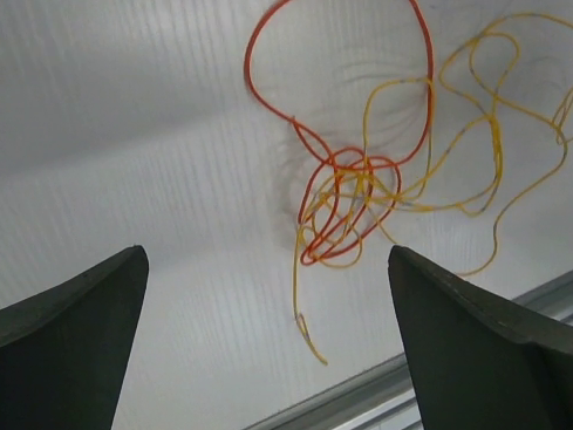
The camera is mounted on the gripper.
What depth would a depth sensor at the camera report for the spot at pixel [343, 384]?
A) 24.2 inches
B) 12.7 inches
B
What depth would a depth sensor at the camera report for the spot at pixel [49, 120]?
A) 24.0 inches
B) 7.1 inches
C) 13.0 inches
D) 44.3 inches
B
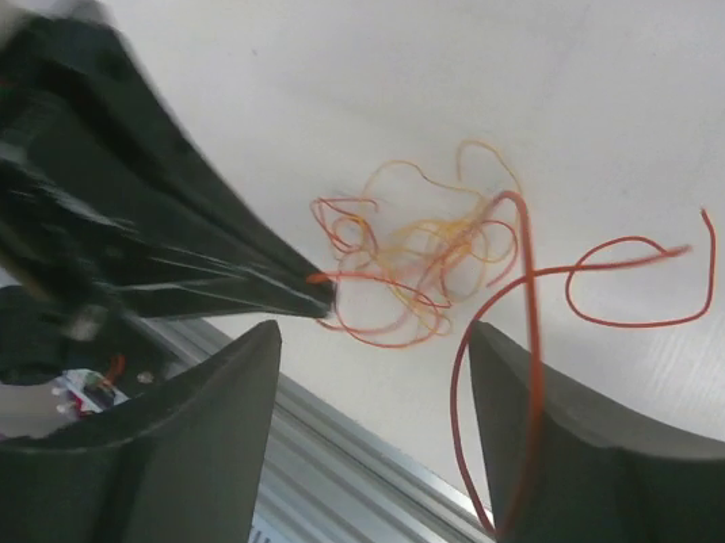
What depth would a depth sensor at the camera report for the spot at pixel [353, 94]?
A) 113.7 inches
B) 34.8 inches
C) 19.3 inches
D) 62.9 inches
C
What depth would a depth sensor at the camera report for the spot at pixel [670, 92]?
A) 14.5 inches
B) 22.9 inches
A
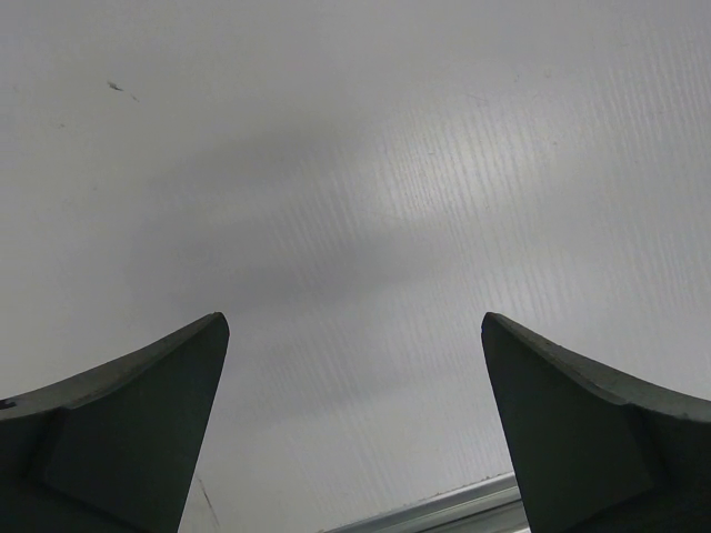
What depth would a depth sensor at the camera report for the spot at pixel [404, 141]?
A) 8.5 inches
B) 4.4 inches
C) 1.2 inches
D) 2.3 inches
A
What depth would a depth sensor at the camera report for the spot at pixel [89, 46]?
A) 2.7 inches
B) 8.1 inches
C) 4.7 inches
B
